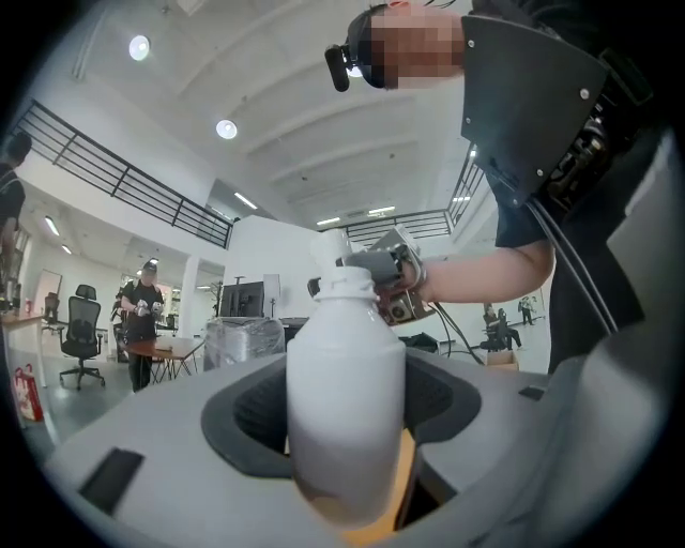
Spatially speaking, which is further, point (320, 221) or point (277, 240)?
point (320, 221)

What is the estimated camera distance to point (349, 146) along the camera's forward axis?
564.7 cm

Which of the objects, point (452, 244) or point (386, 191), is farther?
point (386, 191)

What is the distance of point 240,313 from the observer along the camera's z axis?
3.558 m

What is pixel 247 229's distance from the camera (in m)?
5.125

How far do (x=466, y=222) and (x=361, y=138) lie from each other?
4.958 meters

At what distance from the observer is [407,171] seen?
21.732 feet

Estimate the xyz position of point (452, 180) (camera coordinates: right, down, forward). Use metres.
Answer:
(5.681, -4.558, 6.679)

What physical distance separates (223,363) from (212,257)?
4.761m

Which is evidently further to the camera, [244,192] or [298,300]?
[244,192]

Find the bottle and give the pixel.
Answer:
[345,386]

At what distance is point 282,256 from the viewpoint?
4340 millimetres

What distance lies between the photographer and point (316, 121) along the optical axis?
15.201 ft

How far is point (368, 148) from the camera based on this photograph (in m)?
5.698

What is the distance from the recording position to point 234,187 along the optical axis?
18.677 ft

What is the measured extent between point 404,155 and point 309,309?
7174 millimetres

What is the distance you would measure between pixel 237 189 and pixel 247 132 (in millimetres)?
2445

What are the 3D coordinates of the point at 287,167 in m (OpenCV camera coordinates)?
(-2.498, -4.692, 6.499)
